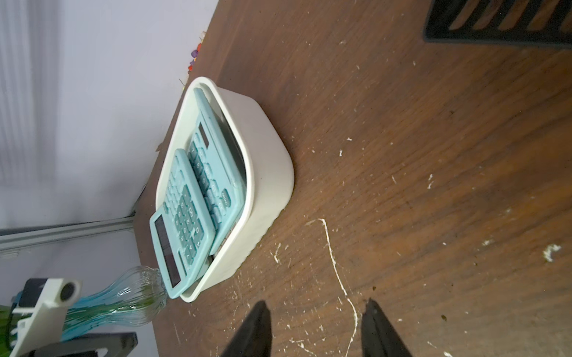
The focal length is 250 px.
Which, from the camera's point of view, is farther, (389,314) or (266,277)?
(266,277)

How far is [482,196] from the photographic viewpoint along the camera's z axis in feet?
0.457

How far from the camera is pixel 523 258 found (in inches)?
4.97

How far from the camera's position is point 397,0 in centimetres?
17.2

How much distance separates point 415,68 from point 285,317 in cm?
26.8

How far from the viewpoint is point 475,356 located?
0.480 ft

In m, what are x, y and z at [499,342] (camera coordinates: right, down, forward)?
(0.130, 0.093, 0.137)

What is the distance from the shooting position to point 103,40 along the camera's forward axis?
394 millimetres

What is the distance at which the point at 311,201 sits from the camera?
0.805 ft

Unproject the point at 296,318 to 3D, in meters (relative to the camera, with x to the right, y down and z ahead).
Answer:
(0.013, 0.143, 0.272)

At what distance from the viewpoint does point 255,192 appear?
0.695 feet

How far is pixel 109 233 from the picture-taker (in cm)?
79.6

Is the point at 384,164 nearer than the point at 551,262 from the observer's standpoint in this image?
No

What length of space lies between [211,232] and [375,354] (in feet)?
0.676

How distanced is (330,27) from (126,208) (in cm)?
76.9

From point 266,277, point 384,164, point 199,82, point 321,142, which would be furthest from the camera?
point 266,277

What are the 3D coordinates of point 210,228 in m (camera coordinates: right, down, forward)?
(-0.073, 0.046, 0.257)

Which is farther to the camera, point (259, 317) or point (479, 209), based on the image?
point (479, 209)

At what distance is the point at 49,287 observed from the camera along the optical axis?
1.062ft

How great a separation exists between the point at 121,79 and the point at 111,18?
98mm

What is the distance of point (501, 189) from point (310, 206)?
0.154 meters

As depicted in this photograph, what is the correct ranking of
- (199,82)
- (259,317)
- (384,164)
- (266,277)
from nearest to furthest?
(259,317) → (384,164) → (199,82) → (266,277)

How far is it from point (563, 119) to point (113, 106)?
59.7 cm
